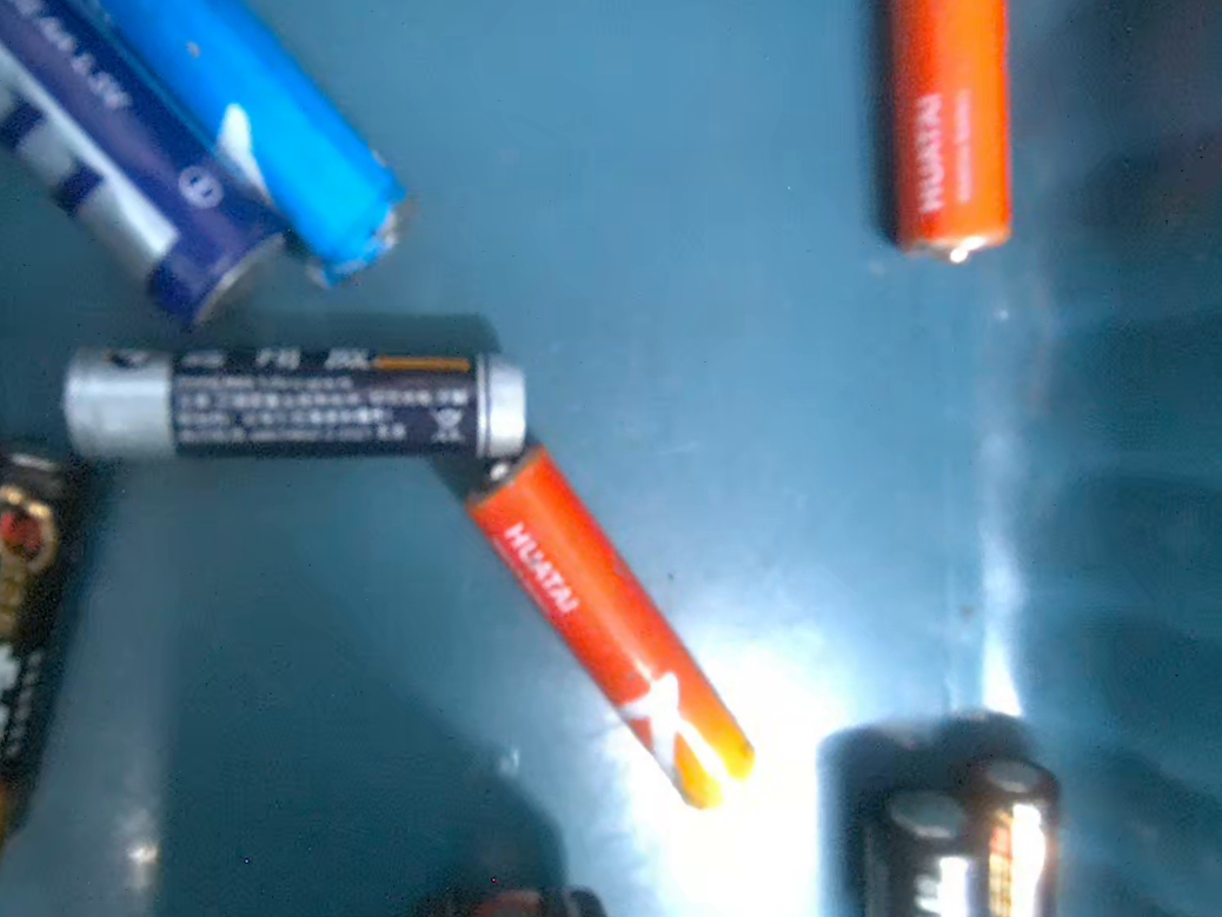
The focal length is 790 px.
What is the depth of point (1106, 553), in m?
0.088
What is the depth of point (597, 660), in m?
0.084
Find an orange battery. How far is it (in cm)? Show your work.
Position in the image: (529, 511)
Opposite edges: (495, 465), (727, 790)
Size in pixels = √((727 - 495)² + (790 - 465)²) = 399 px
Physical size ≈ 4.3 cm
Distance = focal length × physical size / size in pixels = 790 × 4.3 / 399 = 8.5 cm
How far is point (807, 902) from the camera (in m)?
0.099
